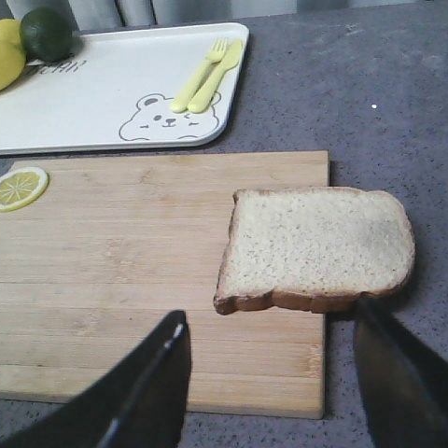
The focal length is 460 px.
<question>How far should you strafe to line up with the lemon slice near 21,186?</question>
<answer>24.2 centimetres left</answer>
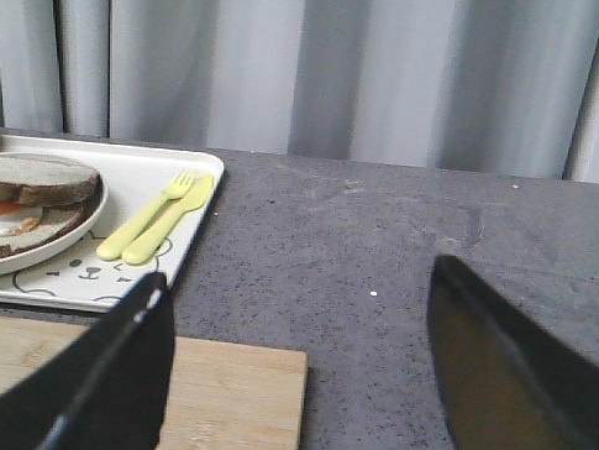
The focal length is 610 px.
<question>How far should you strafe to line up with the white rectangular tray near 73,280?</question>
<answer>17.9 centimetres left</answer>
